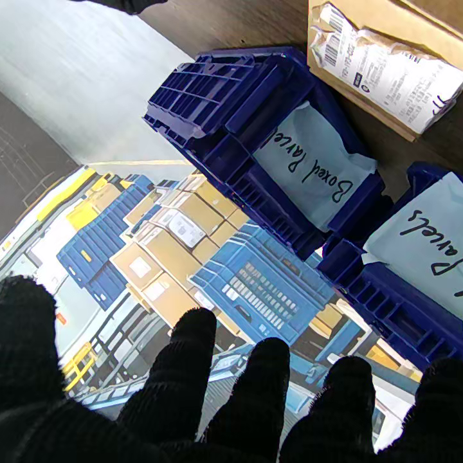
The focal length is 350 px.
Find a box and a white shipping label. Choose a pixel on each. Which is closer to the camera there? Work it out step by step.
Box: pixel (440, 33), depth: about 16.7 cm
White shipping label: pixel (403, 78), depth: about 21.0 cm
Depths: 16.7 < 21.0
Closer to the camera: box
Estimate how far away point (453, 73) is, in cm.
18.0
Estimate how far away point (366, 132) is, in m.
0.369
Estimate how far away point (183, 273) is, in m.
0.601
